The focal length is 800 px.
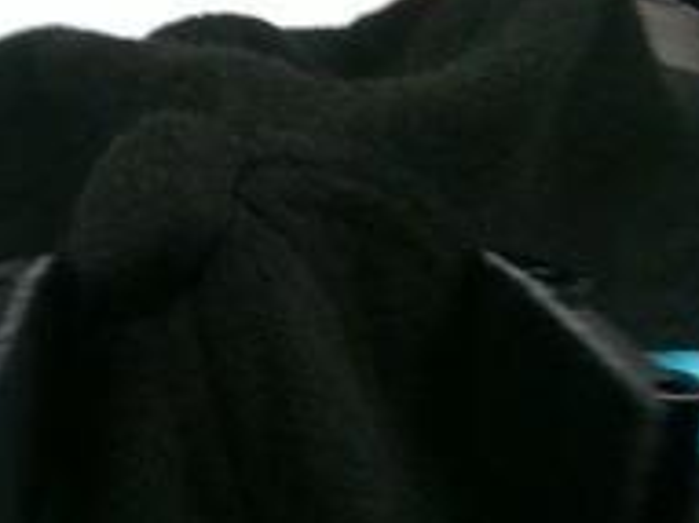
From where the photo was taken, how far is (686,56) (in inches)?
70.90

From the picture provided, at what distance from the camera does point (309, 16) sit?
0.318 meters

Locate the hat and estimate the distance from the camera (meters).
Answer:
(430, 118), 0.121 meters

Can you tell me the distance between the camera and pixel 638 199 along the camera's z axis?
0.166 metres

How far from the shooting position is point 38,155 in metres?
0.139

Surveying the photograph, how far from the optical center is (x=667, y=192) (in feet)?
0.554

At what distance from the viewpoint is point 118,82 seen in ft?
0.444
